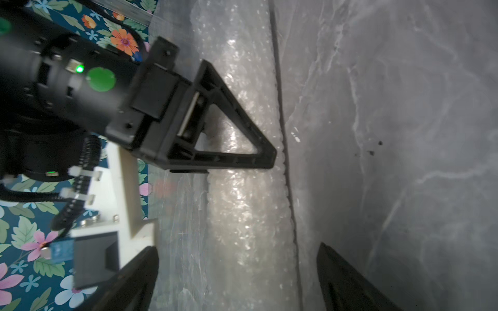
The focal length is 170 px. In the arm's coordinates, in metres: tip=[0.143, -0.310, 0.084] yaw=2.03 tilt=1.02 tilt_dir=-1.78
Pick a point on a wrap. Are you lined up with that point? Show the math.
Wrap: pixel (242, 201)
Where the gripper would land, going straight down: (314, 228)
Offset right in the picture ≈ -0.034 m
Offset up in the picture ≈ 0.020 m
Picture right, in the arm's axes = (cos(yaw), sin(yaw)) = (cos(2.03), sin(2.03)) = (-0.443, 0.896)
Picture up, in the arm's axes = (-sin(yaw), cos(yaw)) = (-0.896, -0.443)
Move = offset right × picture right + offset up × picture up = -0.034 × (-0.443, 0.896) + 0.020 × (-0.896, -0.443) = (-0.003, -0.039) m
Target = tip + move = (0.143, -0.310) + (-0.003, -0.039) = (0.140, -0.349) m
Length of the move = √((-0.003)² + (-0.039)²) = 0.039 m
Lined up (within 0.02 m)? 0.039 ≥ 0.02, so no
